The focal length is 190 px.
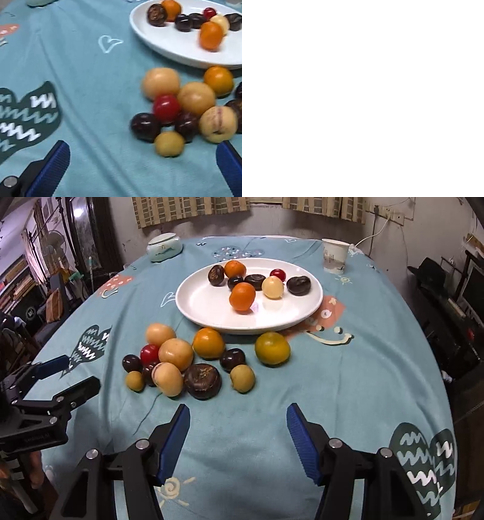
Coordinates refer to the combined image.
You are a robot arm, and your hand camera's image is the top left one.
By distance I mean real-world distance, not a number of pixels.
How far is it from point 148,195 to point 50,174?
10.2 cm

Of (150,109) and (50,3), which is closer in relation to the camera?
(150,109)

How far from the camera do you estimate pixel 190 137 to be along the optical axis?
184 millimetres

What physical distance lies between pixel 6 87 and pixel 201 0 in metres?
0.43

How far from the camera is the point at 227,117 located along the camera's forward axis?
0.16 m

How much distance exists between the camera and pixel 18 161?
184 millimetres

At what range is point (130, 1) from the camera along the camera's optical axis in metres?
0.46

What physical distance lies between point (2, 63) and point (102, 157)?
0.870ft

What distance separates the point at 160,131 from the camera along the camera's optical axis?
0.19 meters

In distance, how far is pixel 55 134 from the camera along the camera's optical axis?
20.9 cm

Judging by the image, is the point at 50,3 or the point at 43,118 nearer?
the point at 43,118

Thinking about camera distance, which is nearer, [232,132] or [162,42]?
[232,132]

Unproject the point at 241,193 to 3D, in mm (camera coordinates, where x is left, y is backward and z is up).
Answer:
(-55, -71, -46)

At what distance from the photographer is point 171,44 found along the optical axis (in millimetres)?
304

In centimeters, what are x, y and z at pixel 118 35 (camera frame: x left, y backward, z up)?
(0.6, -33.9, 11.3)

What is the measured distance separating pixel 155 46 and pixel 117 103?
94 mm

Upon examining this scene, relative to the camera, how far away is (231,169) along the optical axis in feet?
0.28

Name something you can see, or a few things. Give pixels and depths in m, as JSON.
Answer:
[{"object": "tabletop", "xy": [78, 83], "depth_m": 0.262}]
